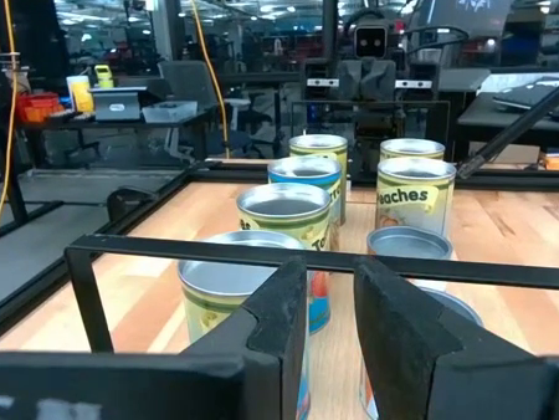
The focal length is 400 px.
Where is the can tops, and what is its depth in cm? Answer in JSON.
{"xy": [287, 216], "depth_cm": 26.2}
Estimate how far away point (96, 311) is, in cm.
15.0
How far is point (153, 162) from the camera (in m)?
3.774
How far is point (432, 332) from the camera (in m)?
0.065
